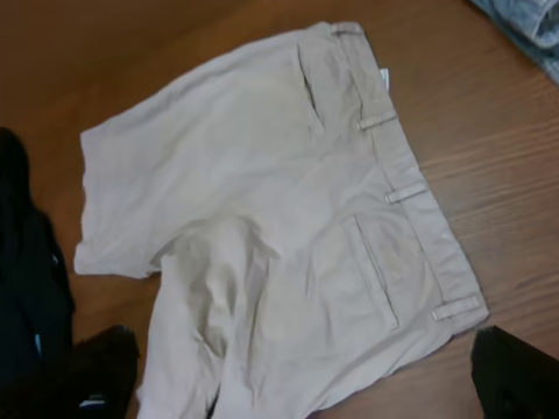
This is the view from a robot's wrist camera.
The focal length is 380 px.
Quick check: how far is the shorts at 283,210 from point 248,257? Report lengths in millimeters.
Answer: Around 80 millimeters
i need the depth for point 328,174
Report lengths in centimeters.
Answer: Around 49.9 centimeters
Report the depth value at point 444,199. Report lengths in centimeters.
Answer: Around 43.2 centimeters
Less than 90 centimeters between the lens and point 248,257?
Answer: Yes
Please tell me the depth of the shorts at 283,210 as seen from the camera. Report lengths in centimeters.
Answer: Around 51.6 centimeters
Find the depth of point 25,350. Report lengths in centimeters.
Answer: Around 63.3 centimeters
